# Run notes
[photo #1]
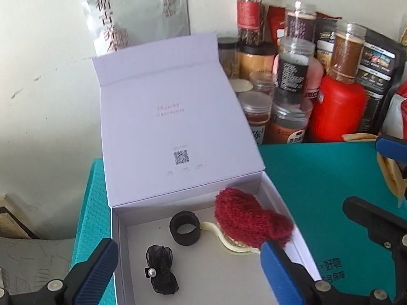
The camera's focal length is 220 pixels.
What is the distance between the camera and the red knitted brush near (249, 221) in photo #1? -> 245 millimeters
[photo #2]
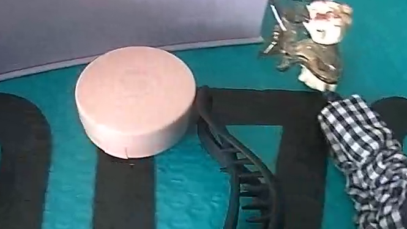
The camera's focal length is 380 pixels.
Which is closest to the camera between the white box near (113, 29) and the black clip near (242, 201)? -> the black clip
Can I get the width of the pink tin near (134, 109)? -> 48 millimeters
